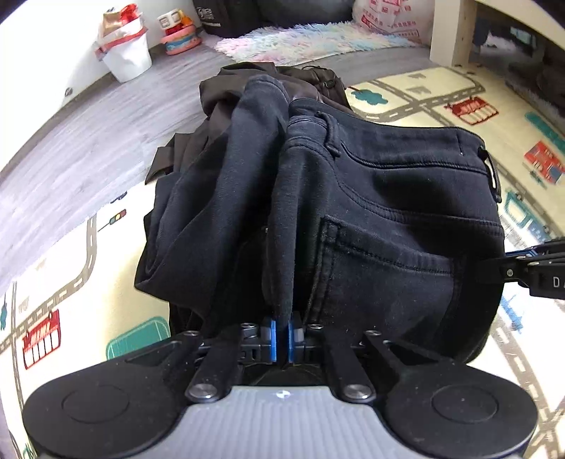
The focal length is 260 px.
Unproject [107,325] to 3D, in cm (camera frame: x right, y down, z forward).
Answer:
(-23.5, 10.5, 28.9)

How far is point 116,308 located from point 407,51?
95.2 cm

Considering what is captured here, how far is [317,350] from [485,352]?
23.7cm

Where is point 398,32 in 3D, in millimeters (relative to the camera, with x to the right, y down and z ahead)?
(390, -716, 605)

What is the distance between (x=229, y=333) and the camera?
0.306 feet

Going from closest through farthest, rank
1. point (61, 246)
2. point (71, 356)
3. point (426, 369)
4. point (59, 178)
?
point (426, 369) < point (71, 356) < point (61, 246) < point (59, 178)

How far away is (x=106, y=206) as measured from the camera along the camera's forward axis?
1.340 ft

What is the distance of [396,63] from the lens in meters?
0.531

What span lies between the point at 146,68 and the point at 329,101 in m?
0.999

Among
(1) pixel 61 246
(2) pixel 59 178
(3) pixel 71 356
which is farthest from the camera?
(2) pixel 59 178

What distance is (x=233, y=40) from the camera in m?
0.757

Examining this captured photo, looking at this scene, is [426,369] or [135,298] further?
[135,298]

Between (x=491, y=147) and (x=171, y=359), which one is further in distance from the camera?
(x=491, y=147)

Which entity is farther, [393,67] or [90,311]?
[393,67]

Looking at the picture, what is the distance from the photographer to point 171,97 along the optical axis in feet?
1.997

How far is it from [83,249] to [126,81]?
0.921 meters

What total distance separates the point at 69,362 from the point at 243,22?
113.8 centimetres

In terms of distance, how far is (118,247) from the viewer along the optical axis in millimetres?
350

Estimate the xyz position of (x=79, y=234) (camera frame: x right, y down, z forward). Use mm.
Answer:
(-375, -21, 387)

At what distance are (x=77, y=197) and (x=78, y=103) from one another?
2.965 feet

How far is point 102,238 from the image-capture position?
0.367 meters

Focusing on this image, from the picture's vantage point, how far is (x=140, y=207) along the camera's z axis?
1.256 ft

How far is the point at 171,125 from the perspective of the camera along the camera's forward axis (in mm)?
516
